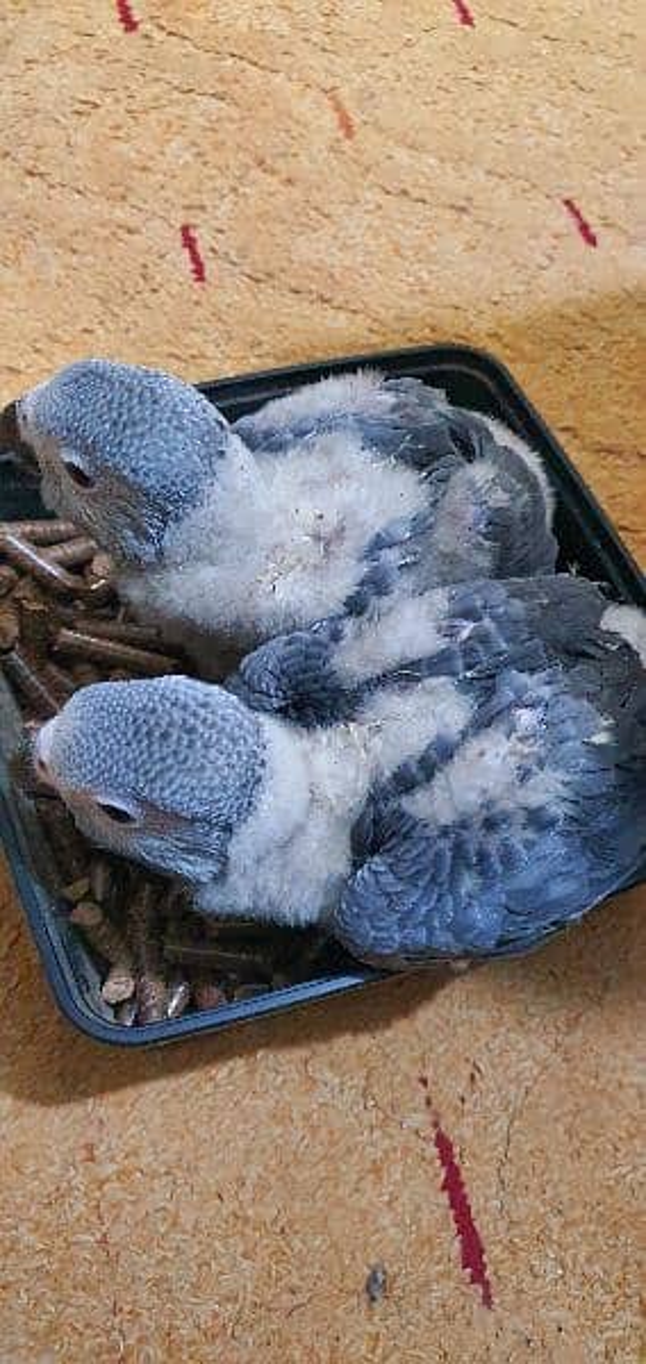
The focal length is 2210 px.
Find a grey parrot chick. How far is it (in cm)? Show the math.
Position in the image: (283, 496)
Opposite edges: (46, 478), (551, 514)
Size in pixels = √((551 − 46)² + (514 − 478)²) = 506 px
Physical size ≈ 10.3 cm
Distance = focal length × physical size ÷ size in pixels = 2210 × 10.3 ÷ 506 = 45.0 cm
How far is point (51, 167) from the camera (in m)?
0.606
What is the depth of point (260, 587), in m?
0.448
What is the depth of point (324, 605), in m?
0.445
